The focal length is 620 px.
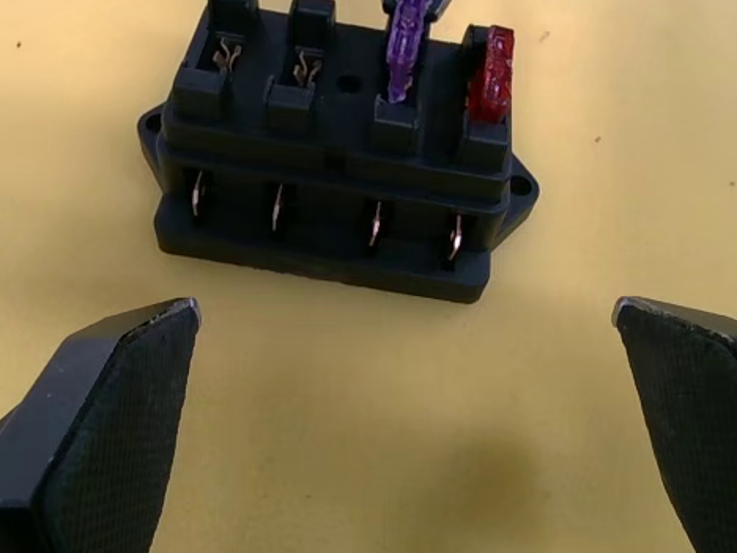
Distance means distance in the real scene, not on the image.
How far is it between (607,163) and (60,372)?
0.418ft

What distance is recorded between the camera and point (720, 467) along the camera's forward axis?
0.08 meters

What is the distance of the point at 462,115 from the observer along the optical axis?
11.7 centimetres

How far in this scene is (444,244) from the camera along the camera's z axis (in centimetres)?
12.1

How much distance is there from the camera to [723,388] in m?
0.08

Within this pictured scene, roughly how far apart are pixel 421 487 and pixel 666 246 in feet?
0.25

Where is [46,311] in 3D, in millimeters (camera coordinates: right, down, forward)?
(-63, 7, 120)

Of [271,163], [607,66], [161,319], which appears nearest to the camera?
[161,319]

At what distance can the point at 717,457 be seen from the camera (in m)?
0.08

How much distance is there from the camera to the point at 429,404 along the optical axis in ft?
0.39

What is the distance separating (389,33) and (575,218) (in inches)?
2.37

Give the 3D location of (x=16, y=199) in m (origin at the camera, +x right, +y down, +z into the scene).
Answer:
(-0.076, -0.017, 0.131)

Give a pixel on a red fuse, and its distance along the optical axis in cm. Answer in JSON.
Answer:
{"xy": [492, 74], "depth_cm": 11.1}

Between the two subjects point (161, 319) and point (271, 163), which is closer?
point (161, 319)

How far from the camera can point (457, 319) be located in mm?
127

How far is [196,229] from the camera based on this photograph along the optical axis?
0.12 meters

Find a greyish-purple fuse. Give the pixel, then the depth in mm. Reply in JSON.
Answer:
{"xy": [407, 38], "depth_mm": 110}

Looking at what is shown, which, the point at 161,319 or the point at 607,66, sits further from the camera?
the point at 607,66

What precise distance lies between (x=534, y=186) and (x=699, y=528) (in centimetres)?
7.4
